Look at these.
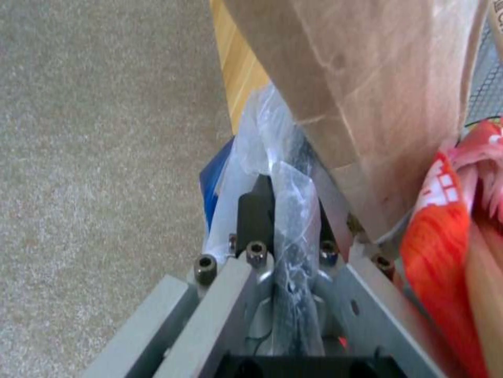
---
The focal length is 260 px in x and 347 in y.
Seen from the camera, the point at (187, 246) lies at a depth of 44.5 centimeters.
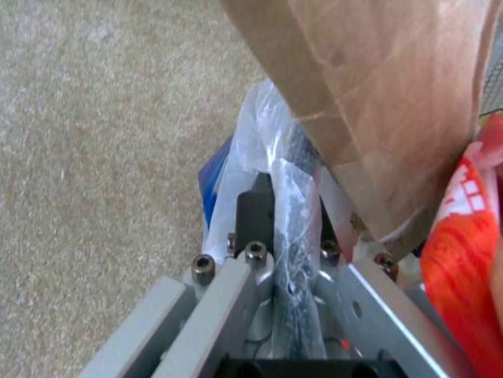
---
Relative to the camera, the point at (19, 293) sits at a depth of 26.3 centimeters.
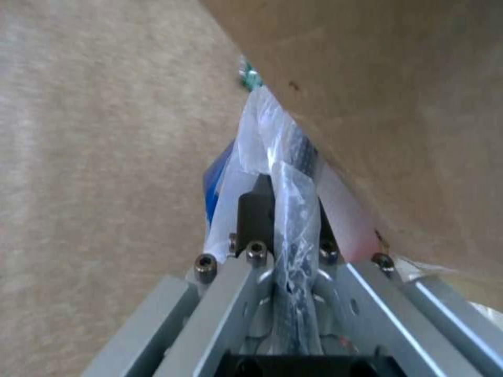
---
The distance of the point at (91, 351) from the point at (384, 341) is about 37.3 centimeters.
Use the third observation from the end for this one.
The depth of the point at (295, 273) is 10.3 centimeters.
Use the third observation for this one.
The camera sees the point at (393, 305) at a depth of 7.2 centimeters.
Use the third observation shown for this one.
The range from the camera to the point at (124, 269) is 36.7 centimeters.
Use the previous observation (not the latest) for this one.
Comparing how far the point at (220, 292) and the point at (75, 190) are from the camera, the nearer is the point at (220, 292).
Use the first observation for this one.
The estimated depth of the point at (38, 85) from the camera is 42.6 centimeters.
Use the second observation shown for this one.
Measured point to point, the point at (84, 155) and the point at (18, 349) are 16.2 centimeters apart.
